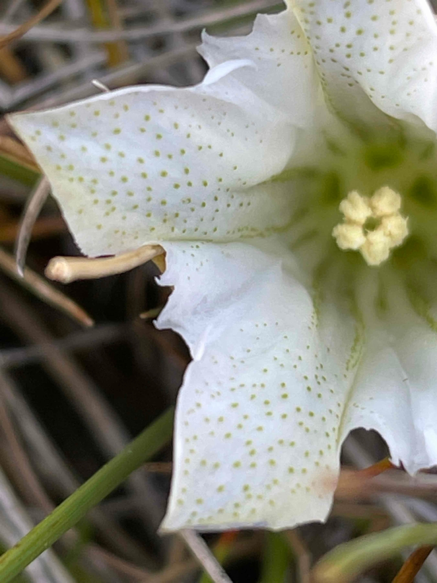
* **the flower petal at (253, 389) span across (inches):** 0.4
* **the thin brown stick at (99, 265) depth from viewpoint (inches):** 2.9
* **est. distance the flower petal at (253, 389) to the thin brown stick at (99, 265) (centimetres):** 1.3
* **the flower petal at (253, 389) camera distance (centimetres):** 7.9
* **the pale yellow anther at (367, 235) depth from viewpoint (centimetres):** 9.3
